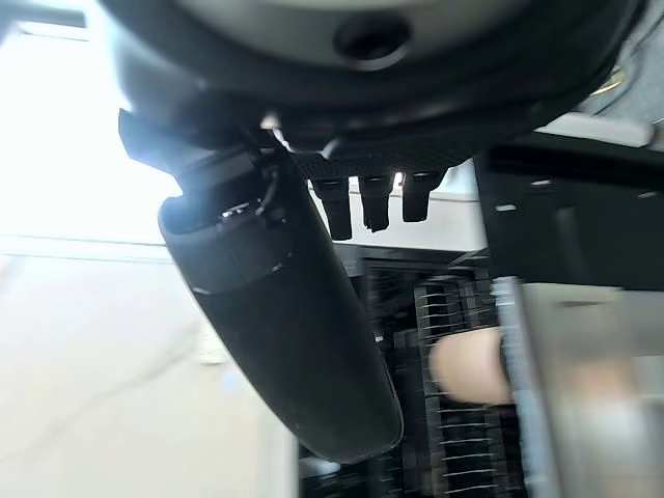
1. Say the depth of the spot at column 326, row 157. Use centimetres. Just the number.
6
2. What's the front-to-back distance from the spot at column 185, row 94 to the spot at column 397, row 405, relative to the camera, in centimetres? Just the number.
5
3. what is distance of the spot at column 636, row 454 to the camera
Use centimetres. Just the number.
14
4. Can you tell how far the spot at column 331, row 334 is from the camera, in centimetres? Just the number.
7
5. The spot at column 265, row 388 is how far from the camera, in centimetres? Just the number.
7
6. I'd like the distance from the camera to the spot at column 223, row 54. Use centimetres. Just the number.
4
